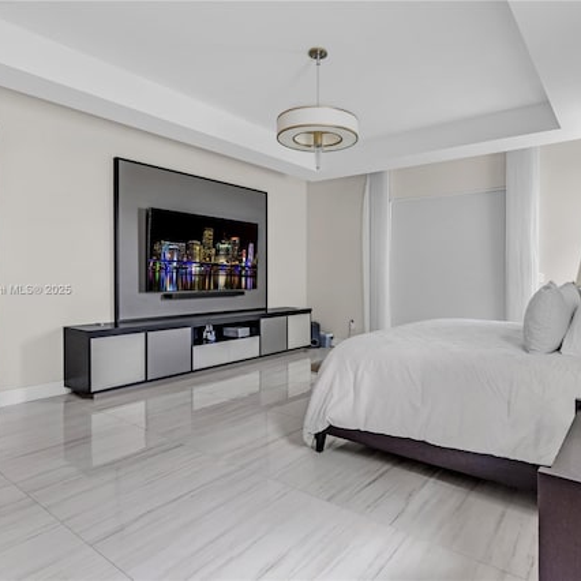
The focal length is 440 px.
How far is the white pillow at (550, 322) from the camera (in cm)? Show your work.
Edge pixels: (561, 284), (533, 353)
Actual size ≈ 36.2 cm
Apparent size = sqrt((561 - 533)^2 + (353 - 284)^2) = 74 px
Depth = focal length * actual size / apparent size = 440 * 36.2 / 74 = 215.2 cm
